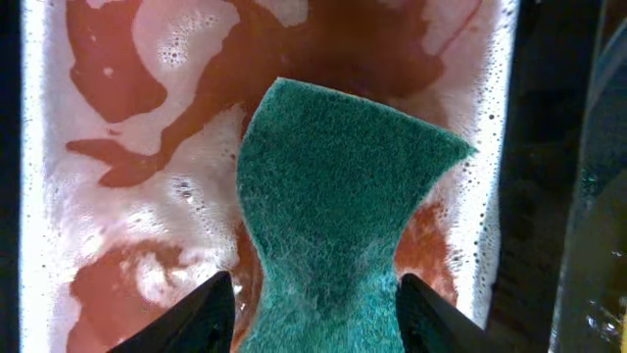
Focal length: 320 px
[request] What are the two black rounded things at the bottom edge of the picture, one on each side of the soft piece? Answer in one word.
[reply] Fingers
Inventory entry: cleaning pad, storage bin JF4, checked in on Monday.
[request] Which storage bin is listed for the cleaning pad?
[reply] The cleaning pad is listed under storage bin JF4.
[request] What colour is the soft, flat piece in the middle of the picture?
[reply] Dark green
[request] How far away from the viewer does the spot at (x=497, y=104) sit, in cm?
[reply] 11.5
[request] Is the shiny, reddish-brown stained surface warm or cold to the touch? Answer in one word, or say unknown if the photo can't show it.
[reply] Unknown
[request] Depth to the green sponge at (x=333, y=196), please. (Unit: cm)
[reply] 9.5
